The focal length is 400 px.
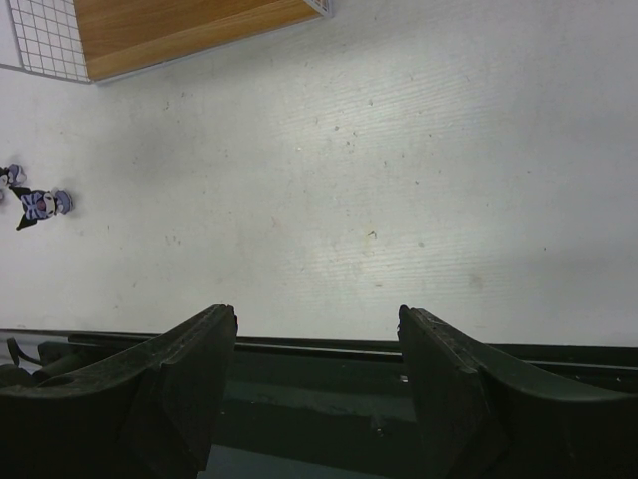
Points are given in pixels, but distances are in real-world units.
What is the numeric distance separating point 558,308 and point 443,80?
0.678 ft

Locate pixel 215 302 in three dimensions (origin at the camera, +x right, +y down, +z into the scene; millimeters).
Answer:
(-119, 72, 454)

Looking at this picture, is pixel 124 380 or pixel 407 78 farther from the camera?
pixel 407 78

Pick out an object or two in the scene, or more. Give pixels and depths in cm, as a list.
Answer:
- small dark blue-purple toy (39, 204): 47.1 cm

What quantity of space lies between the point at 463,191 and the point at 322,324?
189mm

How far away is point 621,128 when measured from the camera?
0.28m

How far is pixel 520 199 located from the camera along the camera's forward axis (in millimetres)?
313

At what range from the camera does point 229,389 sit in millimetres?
473

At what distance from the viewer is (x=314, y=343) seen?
0.41m

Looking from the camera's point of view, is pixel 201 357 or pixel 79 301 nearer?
pixel 201 357

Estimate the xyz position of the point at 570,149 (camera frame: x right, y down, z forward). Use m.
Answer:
(0.189, -0.067, 0.293)

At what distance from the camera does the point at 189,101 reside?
0.41 metres

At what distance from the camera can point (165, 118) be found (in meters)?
0.43

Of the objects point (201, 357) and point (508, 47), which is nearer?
point (201, 357)

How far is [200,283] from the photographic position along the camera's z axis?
18.01 inches

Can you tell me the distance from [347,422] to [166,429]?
1.233 ft

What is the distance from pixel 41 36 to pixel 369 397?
554 millimetres

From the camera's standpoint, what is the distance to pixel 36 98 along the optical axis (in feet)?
1.64
